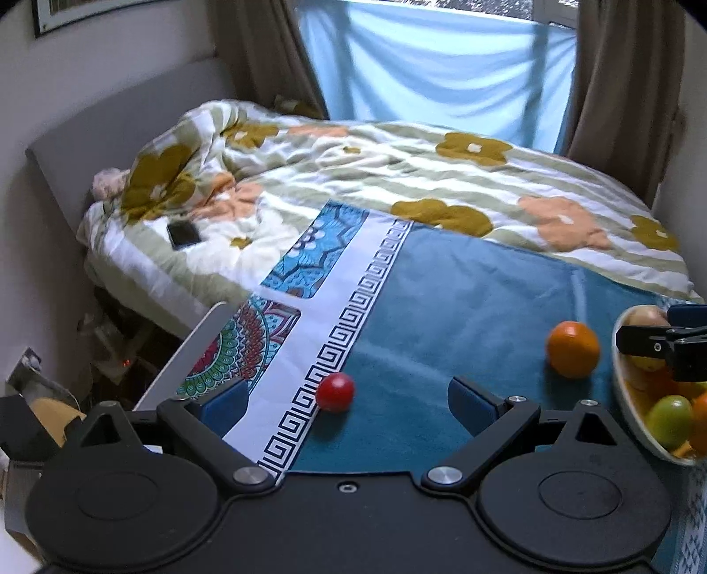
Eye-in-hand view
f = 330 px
Does the small red tomato at pixel (337, 389) measure narrower than 6.8 centimetres?
yes
Left or right: which way does the blue cloth at pixel (497, 76) travel to reach the small red tomato at pixel (337, 389) in this shot?
left
In the image, is the blue cloth at pixel (497, 76) up or down from the small red tomato at pixel (337, 389)?
up
relative to the camera, is the blue cloth at pixel (497, 76) farther or closer than the small red tomato at pixel (337, 389)?
farther
